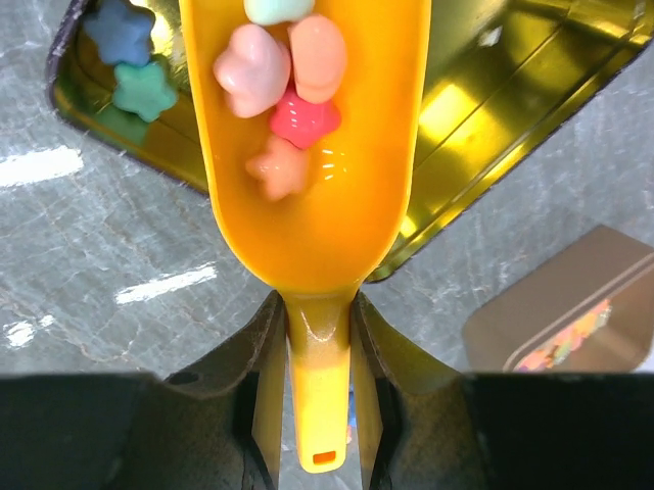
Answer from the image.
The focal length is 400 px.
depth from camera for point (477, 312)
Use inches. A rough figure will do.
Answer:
about 14 in
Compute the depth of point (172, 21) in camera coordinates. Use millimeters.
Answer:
about 158 mm
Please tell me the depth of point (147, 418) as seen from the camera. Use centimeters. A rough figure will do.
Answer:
about 3 cm
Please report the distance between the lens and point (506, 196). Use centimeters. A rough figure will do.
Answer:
about 31 cm
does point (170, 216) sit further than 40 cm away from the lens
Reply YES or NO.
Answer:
NO
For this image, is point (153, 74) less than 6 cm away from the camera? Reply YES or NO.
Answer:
NO
